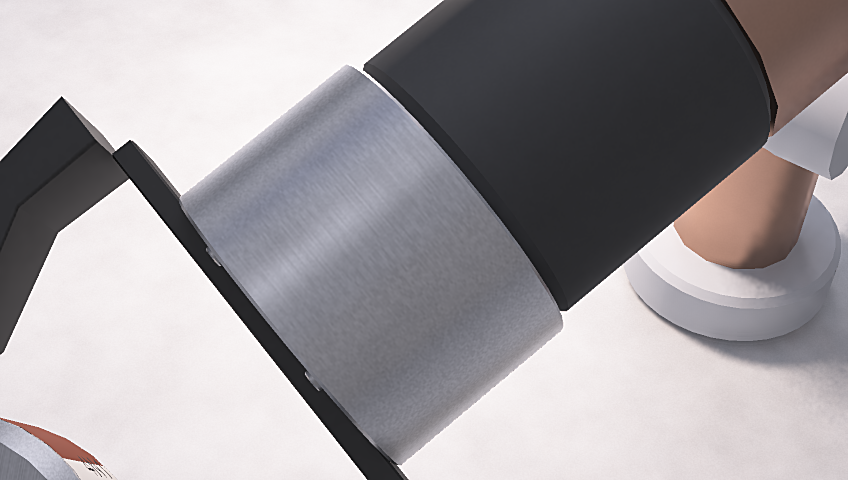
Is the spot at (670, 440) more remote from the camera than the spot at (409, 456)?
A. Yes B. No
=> A
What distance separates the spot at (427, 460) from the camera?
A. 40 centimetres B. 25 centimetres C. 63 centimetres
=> C
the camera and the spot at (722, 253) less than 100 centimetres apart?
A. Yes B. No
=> A
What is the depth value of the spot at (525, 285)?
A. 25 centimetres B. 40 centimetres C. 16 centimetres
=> A
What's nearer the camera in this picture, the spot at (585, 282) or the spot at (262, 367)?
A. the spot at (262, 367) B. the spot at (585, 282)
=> B
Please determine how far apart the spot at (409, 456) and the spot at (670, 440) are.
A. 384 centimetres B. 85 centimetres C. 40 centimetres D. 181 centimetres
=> C
